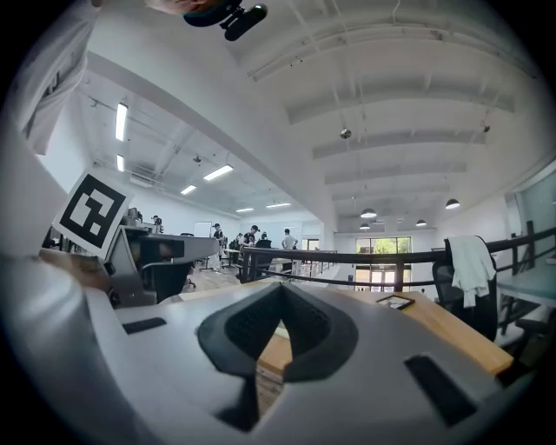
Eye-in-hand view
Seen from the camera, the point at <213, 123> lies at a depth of 3.5 ft.
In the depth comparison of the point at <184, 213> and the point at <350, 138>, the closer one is the point at <350, 138>.
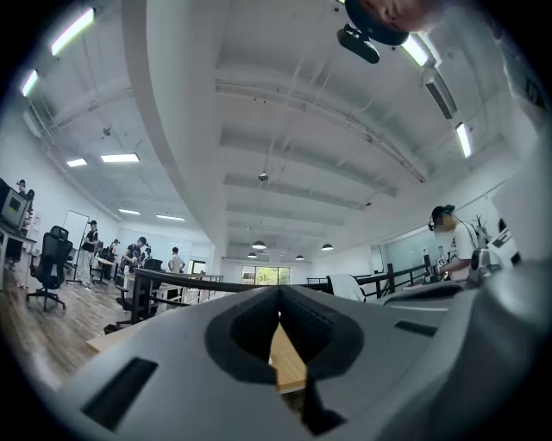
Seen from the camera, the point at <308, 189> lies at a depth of 13.1 ft.
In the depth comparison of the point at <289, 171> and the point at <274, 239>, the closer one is the point at <289, 171>.
